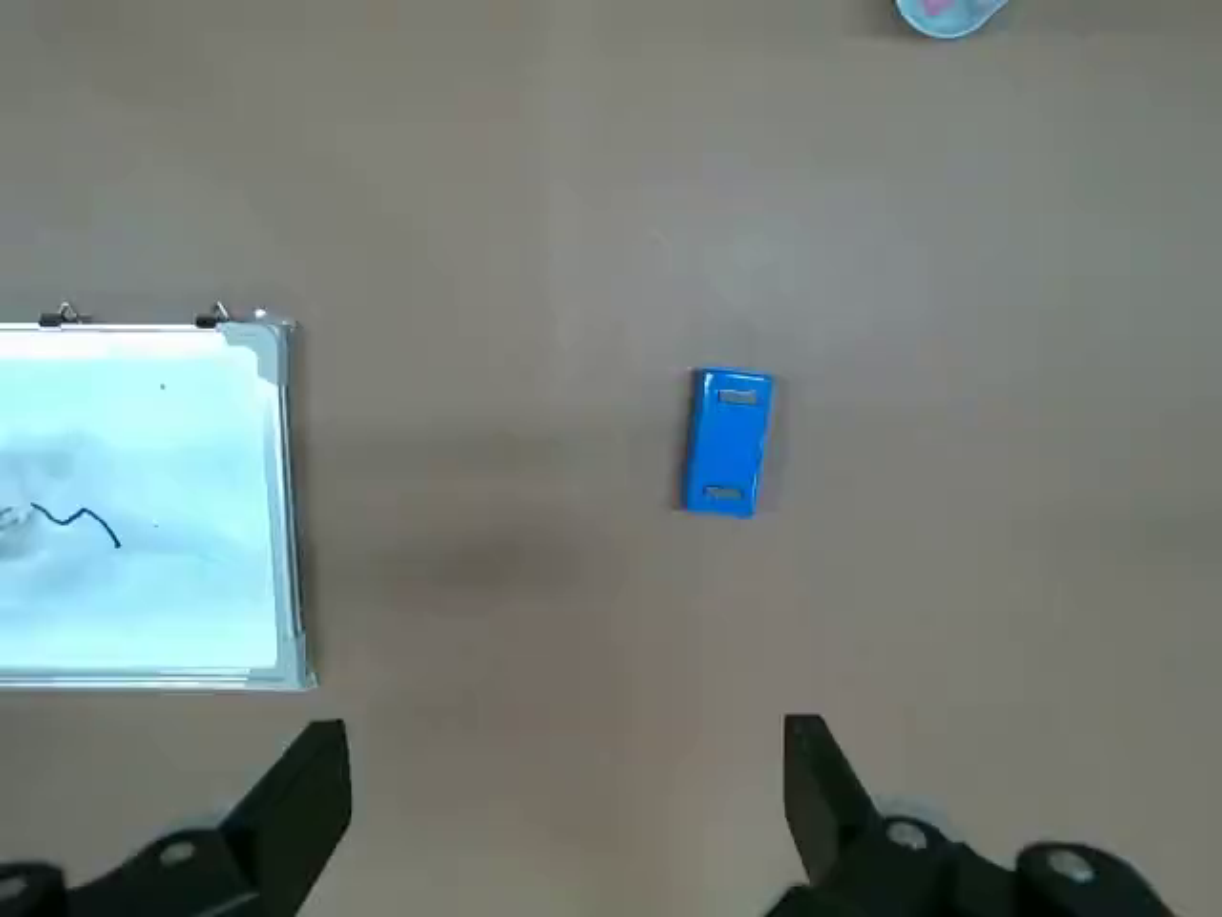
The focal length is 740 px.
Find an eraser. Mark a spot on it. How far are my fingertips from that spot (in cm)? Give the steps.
Where the fingertips would meet: at (573, 721), depth: about 15.6 cm
Eraser: at (730, 444), depth: about 54.9 cm
Forward = object depth - fingertip depth = 54.9 - 15.6 = 39.3 cm
Right of the fingertips: about 9.5 cm
Down from the fingertips: about -6.8 cm
Total distance = sqrt(forward^2 + right^2 + down^2) = sqrt(39.3^2 + 9.5^2 + (-6.8)^2) = 41.0 cm
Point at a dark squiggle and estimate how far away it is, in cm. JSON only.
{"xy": [73, 518], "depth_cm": 58.5}
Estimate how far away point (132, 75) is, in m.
0.54
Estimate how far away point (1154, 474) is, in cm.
58.6
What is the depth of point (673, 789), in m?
0.63
